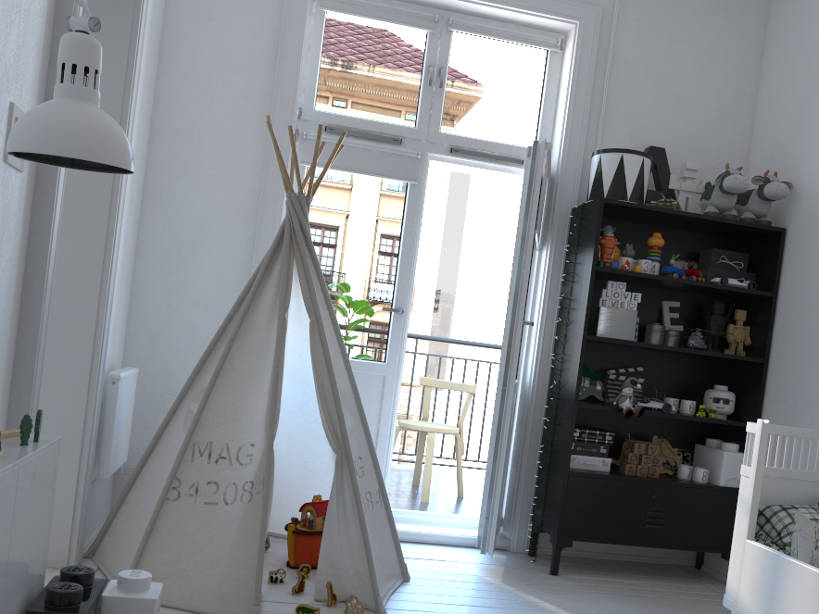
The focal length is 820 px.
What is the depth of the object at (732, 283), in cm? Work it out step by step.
Endpoints: (710, 279), (756, 284)
Actual size ≈ 21.2 cm
Apparent size = √((756 − 710)² + (284 − 279)²) = 46 px
Distance from the camera = focal length × actual size / apparent size = 820 × 21.2 / 46 = 377.9 cm
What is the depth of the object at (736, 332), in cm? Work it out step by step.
Endpoints: (742, 309), (737, 355)
Actual size ≈ 21.9 cm
Apparent size = √((742 − 737)² + (355 − 309)²) = 46 px
Distance from the camera = focal length × actual size / apparent size = 820 × 21.9 / 46 = 390.4 cm
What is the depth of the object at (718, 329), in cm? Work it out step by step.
Endpoints: (722, 300), (712, 351)
Actual size ≈ 24.7 cm
Apparent size = √((722 − 712)² + (351 − 300)²) = 52 px
Distance from the camera = focal length × actual size / apparent size = 820 × 24.7 / 52 = 389.5 cm
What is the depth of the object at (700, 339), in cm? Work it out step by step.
Endpoints: (665, 339), (745, 339)
Actual size ≈ 37.7 cm
Apparent size = 745 − 665 = 80 px
Distance from the camera = focal length × actual size / apparent size = 820 × 37.7 / 80 = 386.4 cm
